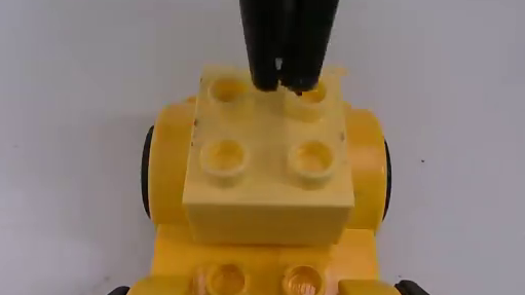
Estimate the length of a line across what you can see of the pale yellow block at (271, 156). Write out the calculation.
Real span ≈ 3.3 cm
Edge pixels: (188, 154), (348, 159)
Span in the image = sqrt((348 - 188)^2 + (159 - 154)^2) = 160 px
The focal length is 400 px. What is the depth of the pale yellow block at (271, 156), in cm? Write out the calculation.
Distance from the camera = focal length * real span / span in the image = 400 * 3.3 / 160 = 8.2 cm
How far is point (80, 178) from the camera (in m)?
0.12
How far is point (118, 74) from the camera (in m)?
0.14
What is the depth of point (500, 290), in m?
0.11
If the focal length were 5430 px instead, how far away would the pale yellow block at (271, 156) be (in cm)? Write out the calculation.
Distance from the camera = focal length * real span / span in the image = 5430 * 3.3 / 160 = 112.0 cm
